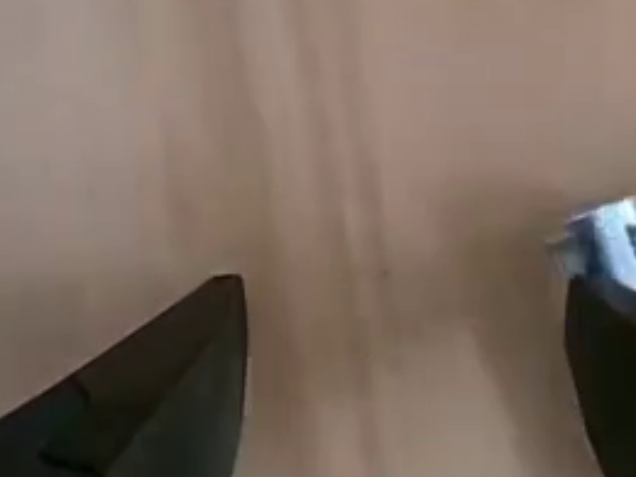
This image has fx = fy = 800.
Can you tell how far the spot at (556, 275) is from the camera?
11.8 cm

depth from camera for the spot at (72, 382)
7.7 cm

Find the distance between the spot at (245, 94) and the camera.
11.1 cm

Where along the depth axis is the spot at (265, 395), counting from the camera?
11.3 cm

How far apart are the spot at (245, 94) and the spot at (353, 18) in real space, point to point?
1.9 cm

